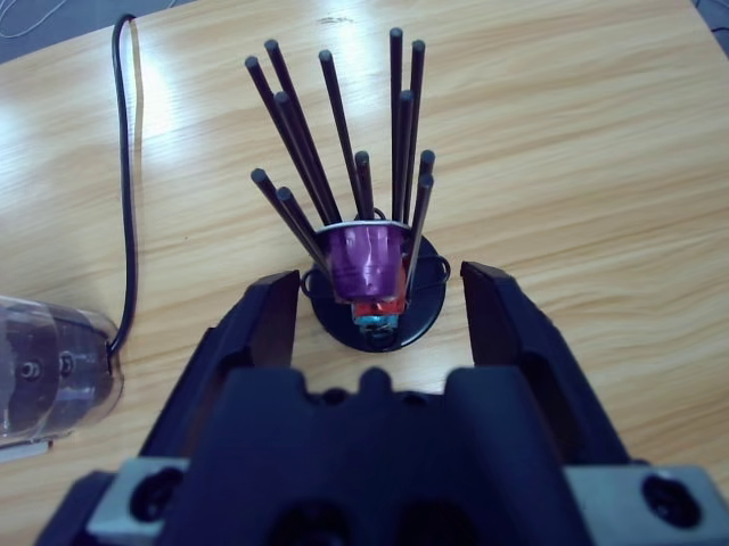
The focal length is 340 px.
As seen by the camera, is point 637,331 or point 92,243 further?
point 92,243

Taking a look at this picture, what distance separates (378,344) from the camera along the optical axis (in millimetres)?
261

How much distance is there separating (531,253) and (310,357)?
20.1cm

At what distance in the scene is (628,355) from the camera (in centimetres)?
26.0

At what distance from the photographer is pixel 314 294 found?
27.3 cm

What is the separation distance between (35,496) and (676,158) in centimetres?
60.7

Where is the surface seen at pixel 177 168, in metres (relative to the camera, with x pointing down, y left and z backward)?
(-0.111, 0.182, -0.312)

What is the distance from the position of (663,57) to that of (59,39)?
2036mm

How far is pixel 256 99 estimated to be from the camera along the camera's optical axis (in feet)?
1.07

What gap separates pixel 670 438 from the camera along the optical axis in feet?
0.81

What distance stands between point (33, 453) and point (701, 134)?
0.62m

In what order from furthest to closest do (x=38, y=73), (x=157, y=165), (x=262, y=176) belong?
(x=38, y=73), (x=157, y=165), (x=262, y=176)

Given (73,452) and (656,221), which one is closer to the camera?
(73,452)

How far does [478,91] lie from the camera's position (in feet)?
1.04

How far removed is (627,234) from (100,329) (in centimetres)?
43.7

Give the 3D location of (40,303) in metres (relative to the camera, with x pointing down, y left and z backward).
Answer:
(0.010, 0.233, -0.231)

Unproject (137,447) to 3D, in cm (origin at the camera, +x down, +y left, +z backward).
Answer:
(12.3, 18.3, -25.9)

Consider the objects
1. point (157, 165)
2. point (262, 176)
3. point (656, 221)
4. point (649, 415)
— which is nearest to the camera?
point (262, 176)

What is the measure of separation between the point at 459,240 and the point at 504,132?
0.372 ft

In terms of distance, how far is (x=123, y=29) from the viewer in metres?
0.35

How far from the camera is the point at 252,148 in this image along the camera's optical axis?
0.31 metres

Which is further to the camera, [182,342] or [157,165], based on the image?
[157,165]

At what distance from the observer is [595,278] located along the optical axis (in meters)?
0.28
